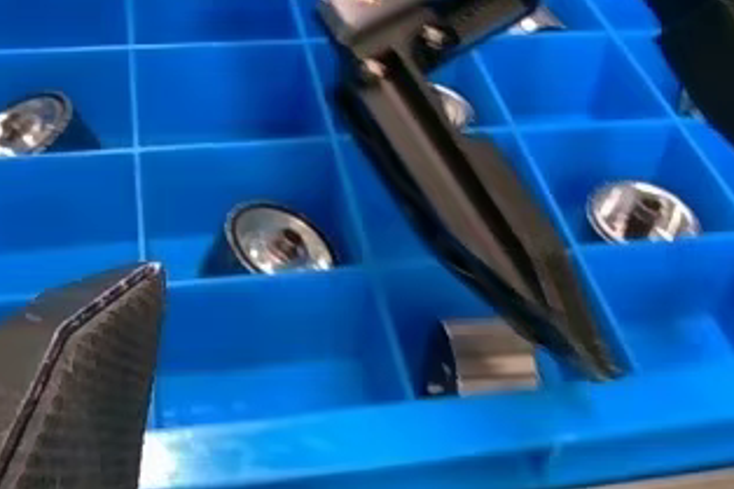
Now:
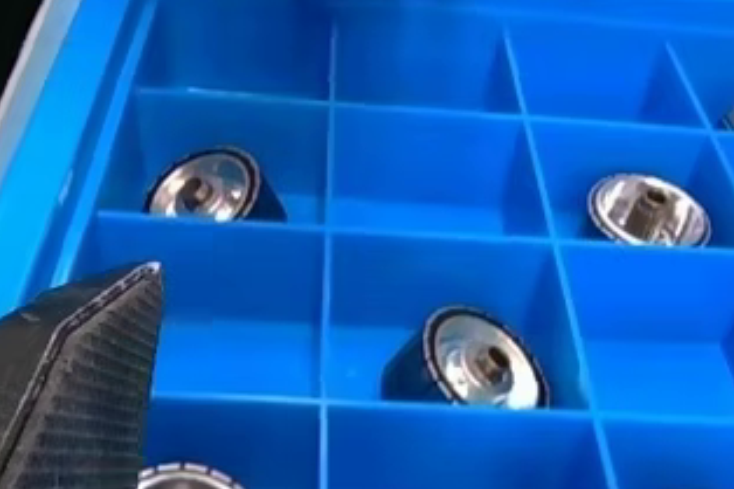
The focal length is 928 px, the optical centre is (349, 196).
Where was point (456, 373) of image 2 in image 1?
[259, 254]
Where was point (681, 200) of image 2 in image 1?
[443, 94]
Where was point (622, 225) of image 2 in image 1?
hidden
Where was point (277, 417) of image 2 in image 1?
hidden
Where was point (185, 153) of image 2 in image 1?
[4, 103]
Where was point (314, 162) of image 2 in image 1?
[122, 100]
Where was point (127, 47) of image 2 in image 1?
out of view
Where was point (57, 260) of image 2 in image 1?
out of view
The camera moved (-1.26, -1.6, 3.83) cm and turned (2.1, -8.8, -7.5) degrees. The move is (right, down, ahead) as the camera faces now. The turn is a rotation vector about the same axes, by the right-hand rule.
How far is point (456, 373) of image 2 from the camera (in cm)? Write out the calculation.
In image 1: (259, 254)
Lens distortion: small
Corrected for the turn = (259, 254) rotated by (-2.1, 8.8, 7.5) degrees = (392, 285)
Parallax in y = 285 - 373 = -88 px
Pixels from centre = 285 - 196 = 89 px
Depth = (focal length * move down - pixels from centre * move ahead) / parallax = (928 * (-1.6) - 89 * 3.83) / (-88) = (-1484.8 - 340.87) / (-88) = -1825.67 / (-88) = 20.7 cm
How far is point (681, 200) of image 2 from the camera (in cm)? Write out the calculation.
In image 1: (443, 94)
Lens distortion: small
Corrected for the turn = (443, 94) rotated by (-2.1, 8.8, 7.5) degrees = (600, 149)
Parallax in x = 600 - 681 = -81 px
Pixels from centre = 600 - 349 = 251 px
Depth = (focal length * move right - pixels from centre * move ahead) / parallax = (928 * (-1.26) - 251 * 3.83) / (-81) = (-1169.28 - 961.33) / (-81) = -2130.61 / (-81) = 26.3 cm
